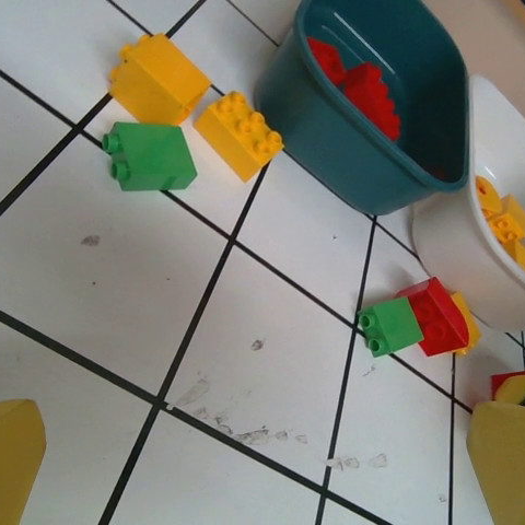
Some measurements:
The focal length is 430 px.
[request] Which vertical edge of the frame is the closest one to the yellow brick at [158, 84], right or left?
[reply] Left.
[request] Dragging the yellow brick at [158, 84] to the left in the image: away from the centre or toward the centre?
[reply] Away from the centre.
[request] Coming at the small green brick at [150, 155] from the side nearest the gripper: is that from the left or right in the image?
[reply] Right.
